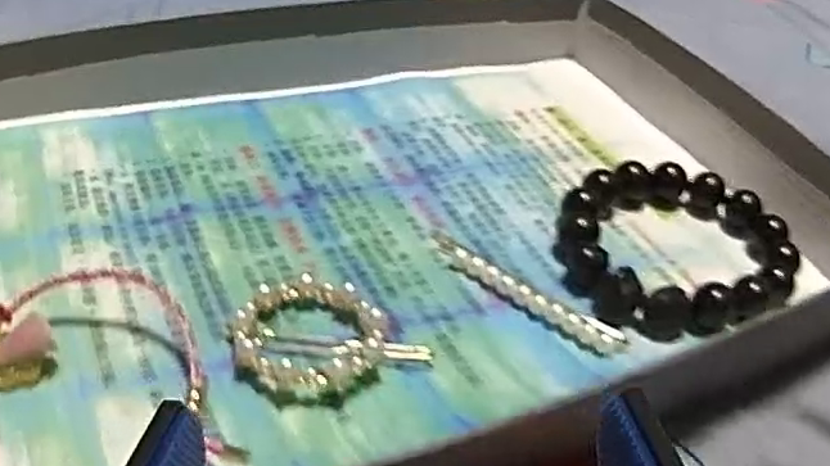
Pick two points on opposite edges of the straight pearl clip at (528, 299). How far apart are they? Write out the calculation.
Actual span ≈ 6.5 cm
Edges: (432, 245), (621, 351)
Span in pixels = sqrt((621 - 432)^2 + (351 - 245)^2) = 217 px
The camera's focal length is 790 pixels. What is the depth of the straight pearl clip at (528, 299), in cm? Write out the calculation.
Distance = focal length * actual span / span in pixels = 790 * 6.5 / 217 = 23.7 cm
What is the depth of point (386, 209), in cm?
25.4
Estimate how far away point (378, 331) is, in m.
0.21
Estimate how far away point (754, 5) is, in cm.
49.7
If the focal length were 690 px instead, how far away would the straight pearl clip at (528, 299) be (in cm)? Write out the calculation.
Distance = focal length * actual span / span in pixels = 690 * 6.5 / 217 = 20.7 cm
